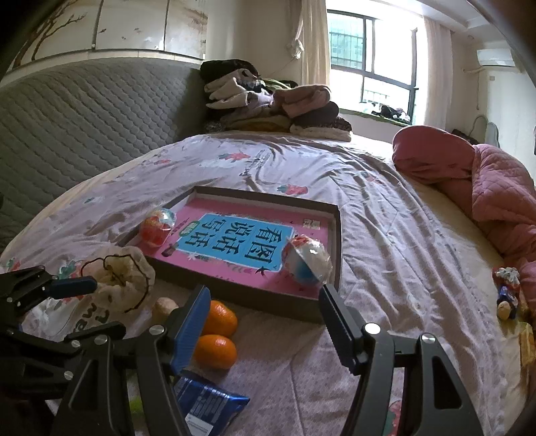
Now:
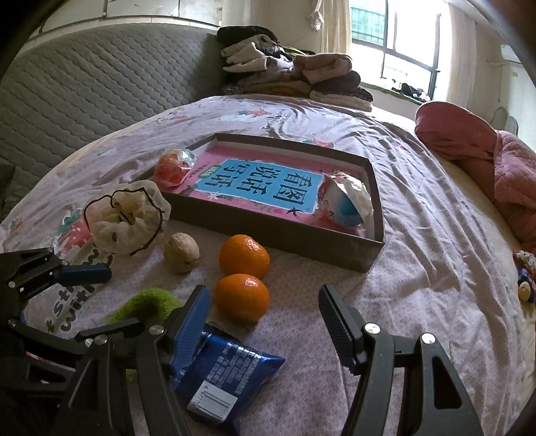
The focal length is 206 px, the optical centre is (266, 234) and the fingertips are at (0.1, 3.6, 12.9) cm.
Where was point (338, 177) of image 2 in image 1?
[298, 240]
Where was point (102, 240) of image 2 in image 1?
[99, 299]
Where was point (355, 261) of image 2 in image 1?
[314, 316]
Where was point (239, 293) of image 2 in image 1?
[212, 349]
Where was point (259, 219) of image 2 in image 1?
[228, 285]
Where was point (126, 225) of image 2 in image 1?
[118, 287]
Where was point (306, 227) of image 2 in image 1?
[268, 292]
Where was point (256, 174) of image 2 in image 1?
[230, 231]
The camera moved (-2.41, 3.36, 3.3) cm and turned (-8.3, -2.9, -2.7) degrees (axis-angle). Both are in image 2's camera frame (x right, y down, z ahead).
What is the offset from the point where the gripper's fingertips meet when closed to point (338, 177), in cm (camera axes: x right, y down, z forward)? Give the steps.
Same point in image 1: (298, 240)
Lens distortion: too large to triangulate
Estimated depth ≈ 19.3 cm
Right of the camera ≈ 7.3 cm
Down from the camera ≈ -5.8 cm
Offset = (right, down, depth) − fingertips = (7.3, -5.8, 19.3) − (0.1, 3.6, 12.9) = (7.2, -9.4, 6.4) cm
If I closed now, would that point be between the fingertips? no
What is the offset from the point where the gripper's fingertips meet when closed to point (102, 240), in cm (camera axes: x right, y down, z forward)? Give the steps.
Same point in image 1: (99, 299)
Lens distortion: too large to triangulate
Estimated depth ≈ 15.2 cm
Right of the camera ≈ -15.8 cm
Down from the camera ≈ 0.5 cm
Offset = (right, down, depth) − fingertips = (-15.8, 0.5, 15.2) − (0.1, 3.6, 12.9) = (-15.9, -3.1, 2.3) cm
If I closed now, would that point be between the fingertips? no
